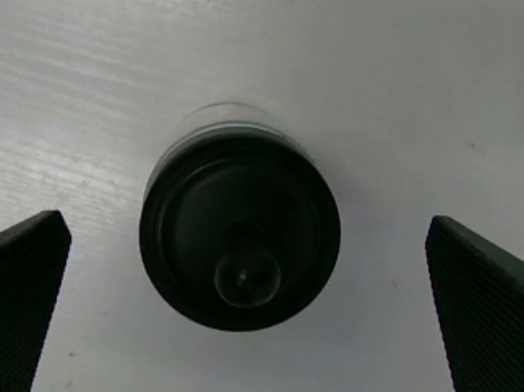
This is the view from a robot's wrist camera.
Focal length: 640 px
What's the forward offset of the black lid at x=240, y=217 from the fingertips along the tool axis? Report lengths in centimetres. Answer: 2.1 cm
